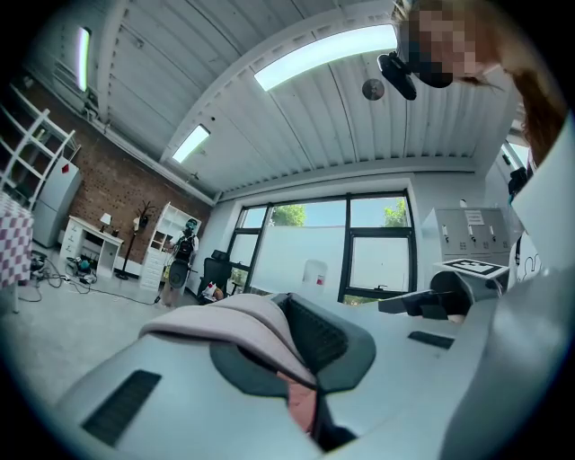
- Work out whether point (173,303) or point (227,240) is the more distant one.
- point (227,240)
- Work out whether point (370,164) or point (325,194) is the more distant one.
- point (325,194)
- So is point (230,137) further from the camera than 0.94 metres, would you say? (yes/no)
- yes
